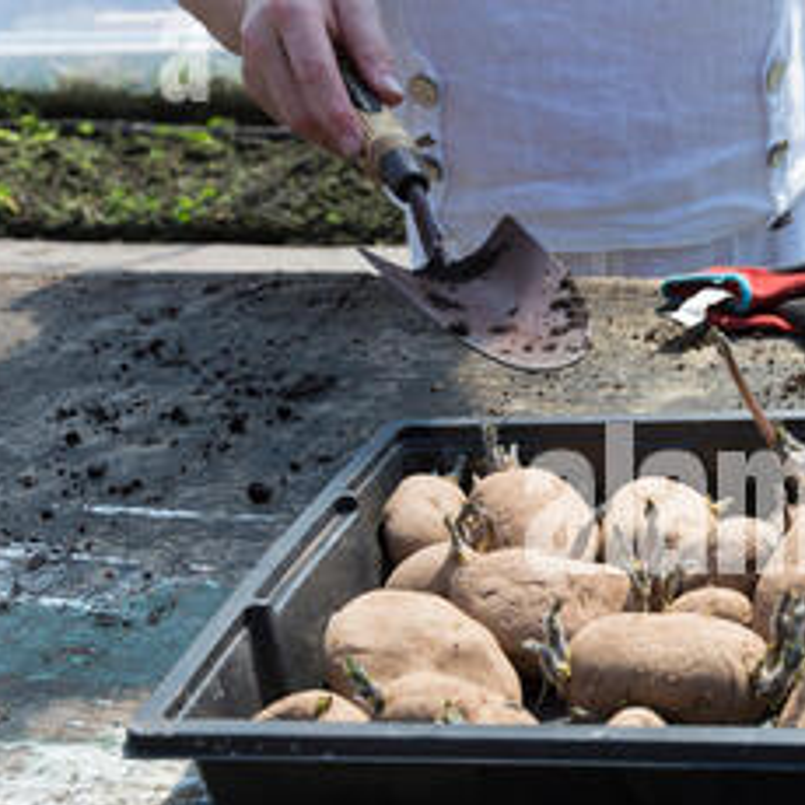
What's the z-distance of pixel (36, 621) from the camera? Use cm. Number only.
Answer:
97.9
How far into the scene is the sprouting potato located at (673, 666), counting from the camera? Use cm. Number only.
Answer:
81.1
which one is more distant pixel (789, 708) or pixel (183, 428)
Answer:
pixel (183, 428)
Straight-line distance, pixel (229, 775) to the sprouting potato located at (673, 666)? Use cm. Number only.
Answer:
16.5
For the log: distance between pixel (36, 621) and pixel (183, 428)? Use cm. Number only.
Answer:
20.6
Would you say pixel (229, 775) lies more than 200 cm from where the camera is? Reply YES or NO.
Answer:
NO.
